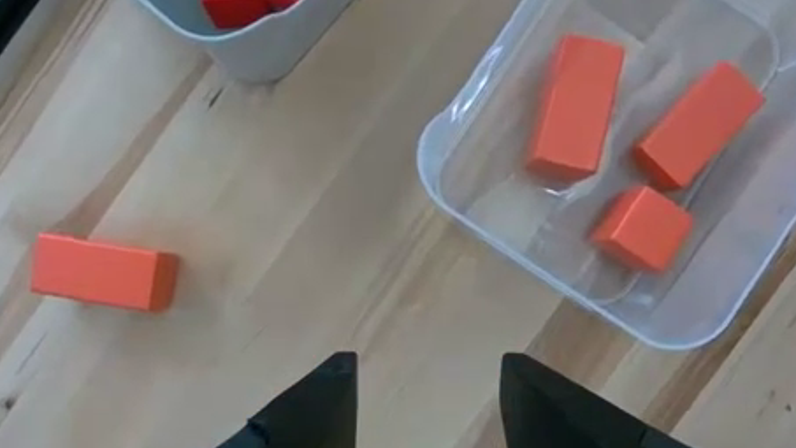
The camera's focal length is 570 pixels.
In this image, the orange-red block seen at 92,271 sits on the gripper's left.
Looking through the camera, the orange-red block seen at 92,271 is about 0.27 meters away.
